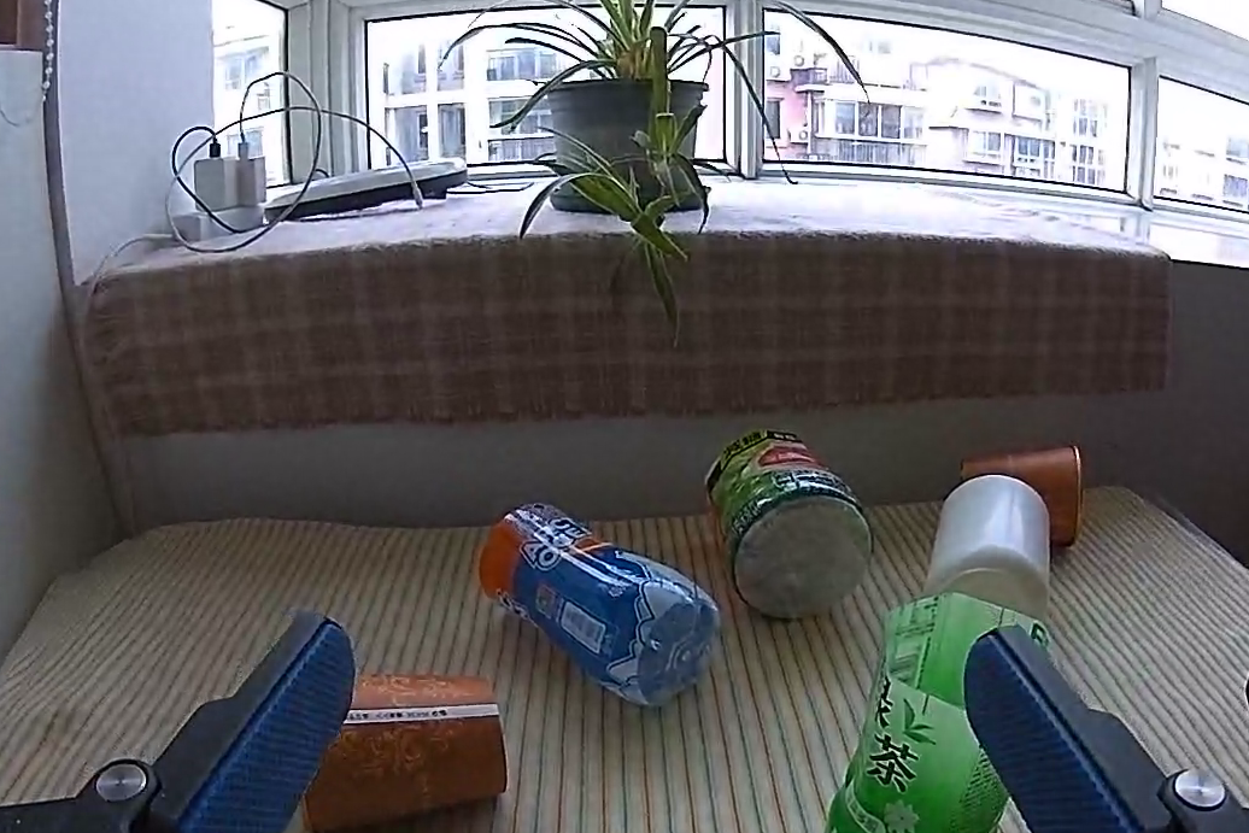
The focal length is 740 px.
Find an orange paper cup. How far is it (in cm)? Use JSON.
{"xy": [411, 755], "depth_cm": 25.5}
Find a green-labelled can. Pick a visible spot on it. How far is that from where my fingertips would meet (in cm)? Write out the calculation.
Where the fingertips would meet: at (645, 614), depth ≈ 13.1 cm
Green-labelled can: at (789, 539), depth ≈ 39.9 cm
Forward = object depth - fingertip depth = 39.9 - 13.1 = 26.8 cm
Right of the fingertips ≈ 7.8 cm
Down from the fingertips ≈ 3.0 cm
Distance = √(forward² + right² + down²) = √(26.8² + 7.8² + 3.0²) = 28.1 cm
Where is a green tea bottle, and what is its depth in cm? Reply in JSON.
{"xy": [925, 761], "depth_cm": 19.9}
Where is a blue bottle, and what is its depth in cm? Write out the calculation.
Location: (603, 620)
Opposite edges: (569, 655), (624, 549)
Span in the image = √((624 - 569)² + (655 - 549)²) = 119 px
True span ≈ 5.9 cm
Depth = focal length × true span / span in the image = 740 × 5.9 / 119 = 36.7 cm
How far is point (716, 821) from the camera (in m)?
0.28
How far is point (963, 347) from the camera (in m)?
0.56
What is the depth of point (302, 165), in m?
1.14
